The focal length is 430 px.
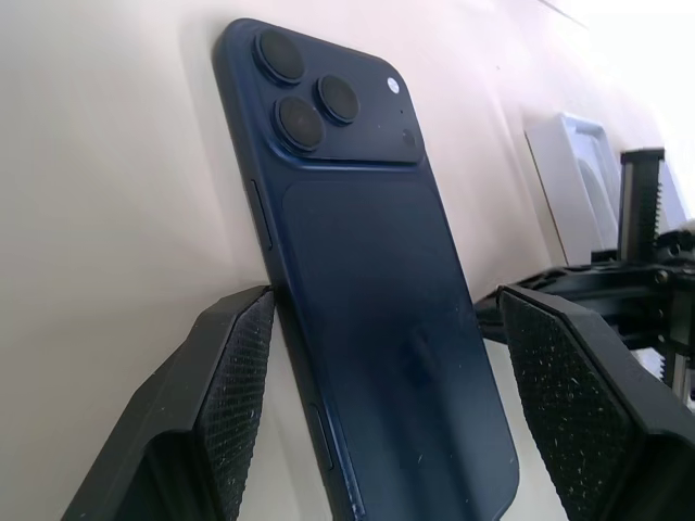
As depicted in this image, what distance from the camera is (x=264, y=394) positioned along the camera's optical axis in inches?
3.98

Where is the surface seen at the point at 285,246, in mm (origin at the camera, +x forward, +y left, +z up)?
(106, 16, 4)

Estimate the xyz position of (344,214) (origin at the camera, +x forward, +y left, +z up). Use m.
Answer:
(0.123, 0.001, 0.014)

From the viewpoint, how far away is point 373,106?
0.467ft

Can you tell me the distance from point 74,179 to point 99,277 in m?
0.022

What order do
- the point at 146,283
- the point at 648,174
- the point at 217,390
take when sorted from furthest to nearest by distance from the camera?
the point at 648,174 → the point at 146,283 → the point at 217,390

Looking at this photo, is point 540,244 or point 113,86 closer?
point 113,86

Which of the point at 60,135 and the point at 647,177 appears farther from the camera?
the point at 647,177

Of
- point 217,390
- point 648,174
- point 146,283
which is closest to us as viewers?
point 217,390

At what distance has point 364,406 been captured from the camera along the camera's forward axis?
0.108m

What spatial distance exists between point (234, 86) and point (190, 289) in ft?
0.180

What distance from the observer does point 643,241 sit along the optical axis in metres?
0.181

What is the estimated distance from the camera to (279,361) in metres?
0.106

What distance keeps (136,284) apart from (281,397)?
43mm

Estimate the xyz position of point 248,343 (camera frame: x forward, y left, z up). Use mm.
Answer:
(83, 20, -16)

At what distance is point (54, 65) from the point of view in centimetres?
9.2

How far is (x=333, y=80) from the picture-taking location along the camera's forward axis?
12.9cm

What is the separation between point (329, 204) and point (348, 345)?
39mm

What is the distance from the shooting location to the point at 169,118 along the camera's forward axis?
0.346 ft

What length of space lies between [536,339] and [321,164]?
2.82 inches

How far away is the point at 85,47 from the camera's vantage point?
0.097m

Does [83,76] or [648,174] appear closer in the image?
[83,76]

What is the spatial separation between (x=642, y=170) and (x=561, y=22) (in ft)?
0.905
